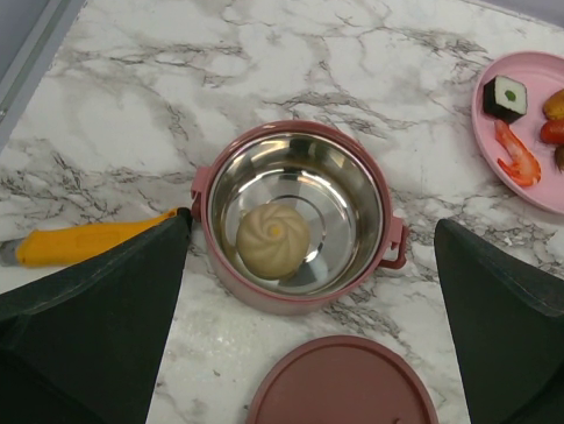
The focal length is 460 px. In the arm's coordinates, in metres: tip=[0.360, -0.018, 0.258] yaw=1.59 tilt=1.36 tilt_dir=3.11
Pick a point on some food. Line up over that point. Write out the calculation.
Food: pixel (525, 169)
Going straight down, the gripper lands at: (259, 334)
Gap right in the image: about 0.254 m
Gap up in the image: about 0.162 m
Image right, in the arm's axes = (cos(yaw), sin(yaw)) = (cos(1.59), sin(1.59)) = (-0.019, 1.000)
Image up, in the arm's axes = (-sin(yaw), cos(yaw)) = (-1.000, -0.019)
Move = gap right * image right + gap up * image up = 0.254 * (-0.019, 1.000) + 0.162 * (-1.000, -0.019) = (-0.167, 0.251) m
Target = tip + move = (0.360, -0.018) + (-0.167, 0.251) = (0.193, 0.233) m
Distance to move = sqrt((-0.167)^2 + 0.251^2) = 0.301 m
Lined up before moving (within 0.02 m)? 0.301 >= 0.02, so no
